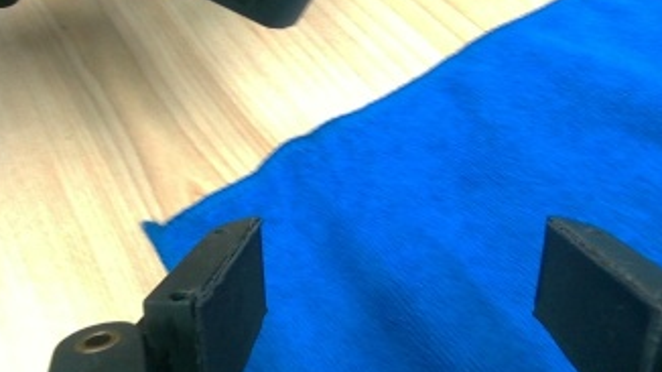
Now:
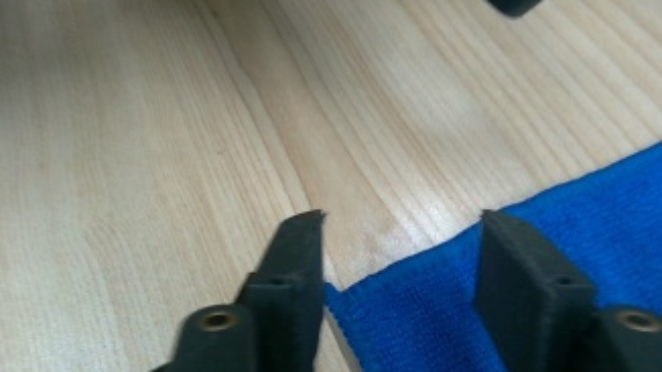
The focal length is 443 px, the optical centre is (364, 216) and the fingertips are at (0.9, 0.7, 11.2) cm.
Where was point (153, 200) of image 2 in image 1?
[12, 183]
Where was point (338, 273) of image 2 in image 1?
[164, 214]
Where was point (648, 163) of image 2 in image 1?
[417, 88]
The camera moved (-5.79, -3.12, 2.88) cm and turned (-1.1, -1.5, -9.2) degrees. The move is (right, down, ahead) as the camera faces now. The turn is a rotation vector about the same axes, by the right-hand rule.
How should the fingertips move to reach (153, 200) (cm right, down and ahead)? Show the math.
Match in image 1: (12, 183)
Lens distortion: small
Without the rotation = (12, 183) rotated by (1.1, 1.5, 9.2) degrees = (40, 121)
Shift in x = 40 − 153 = -113 px
Pixels from centre = 40 − 364 = -324 px
Depth = (focal length × move right − pixels from centre × move ahead) / shift = (443 × (-5.79) − (-324) × 2.88) / (-113) = (-2564.97 − (-933.12)) / (-113) = -1631.85 / (-113) = 14.4 cm
Right of the camera = (x − centre x) × depth / focal length = (153 − 364) × 14.4 / 443 = -6.9 cm
Down from the camera = (y − centre y) × depth / focal length = (200 − 216) × 14.4 / 443 = -0.5 cm
From the fingertips = (right, down, depth) − fingertips = (-6.9, -0.5, 14.4) − (0.9, 0.7, 11.2) = (-7.8, -1.2, 3.2) cm
Would closing now pinch that exact spot? no
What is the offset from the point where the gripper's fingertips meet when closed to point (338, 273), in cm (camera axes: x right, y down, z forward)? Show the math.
Match in image 1: (164, 214)
Lens distortion: small
Without the rotation = (164, 214) rotated by (1.1, 1.5, 9.2) degrees = (181, 175)
Shift in x = 181 − 338 = -157 px
Pixels from centre = 181 − 364 = -183 px
Depth = (focal length × move right − pixels from centre × move ahead) / shift = (443 × (-5.79) − (-183) × 2.88) / (-157) = (-2564.97 − (-527.04)) / (-157) = -2037.93 / (-157) = 13.0 cm
Right of the camera = (x − centre x) × depth / focal length = (338 − 364) × 13.0 / 443 = -0.8 cm
Down from the camera = (y − centre y) × depth / focal length = (273 − 216) × 13.0 / 443 = 1.7 cm
From the fingertips = (right, down, depth) − fingertips = (-0.8, 1.7, 13.0) − (0.9, 0.7, 11.2) = (-1.7, 1.0, 1.8) cm
Would closing now pinch that exact spot? maybe
